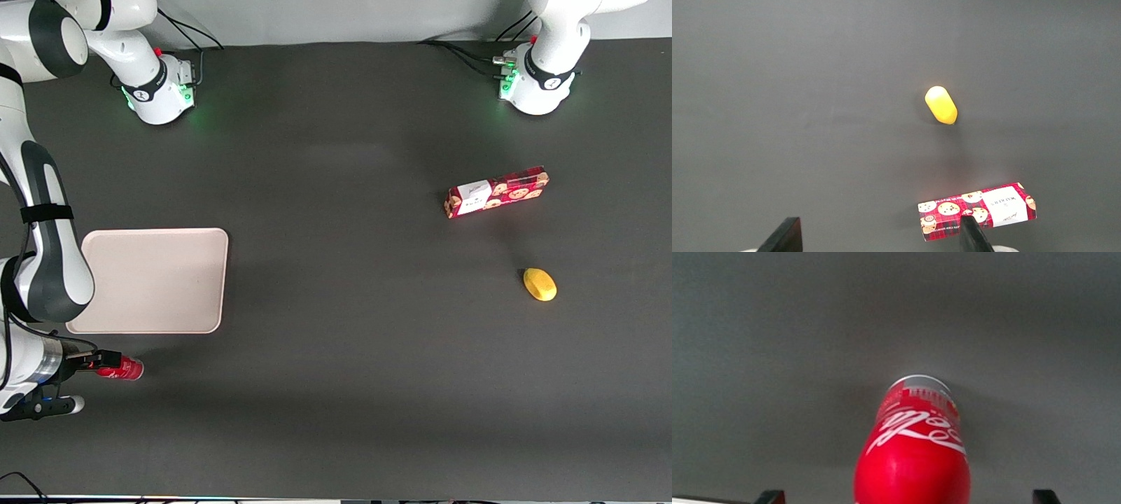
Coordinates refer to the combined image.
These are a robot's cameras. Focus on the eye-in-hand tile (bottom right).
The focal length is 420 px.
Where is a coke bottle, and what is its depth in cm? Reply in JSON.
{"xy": [911, 473], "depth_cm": 15.0}
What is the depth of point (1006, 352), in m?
0.275
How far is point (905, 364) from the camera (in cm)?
27.5
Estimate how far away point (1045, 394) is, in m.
0.281
